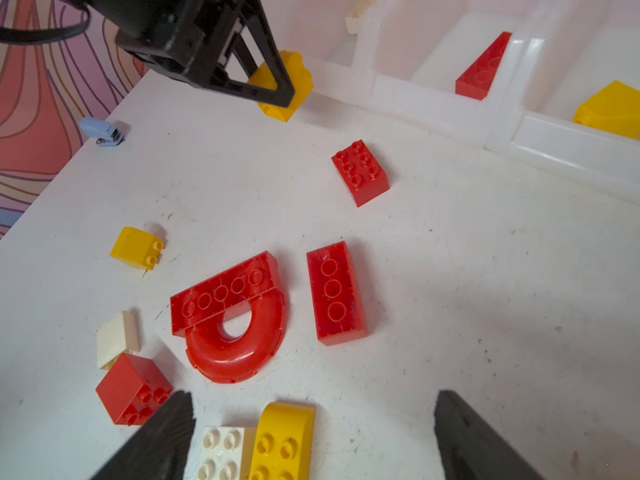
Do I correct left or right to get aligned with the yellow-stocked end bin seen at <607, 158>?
Right.
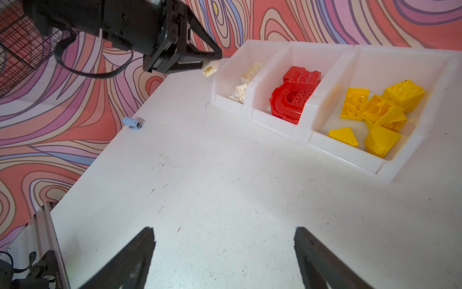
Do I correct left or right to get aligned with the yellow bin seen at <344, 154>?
Right.
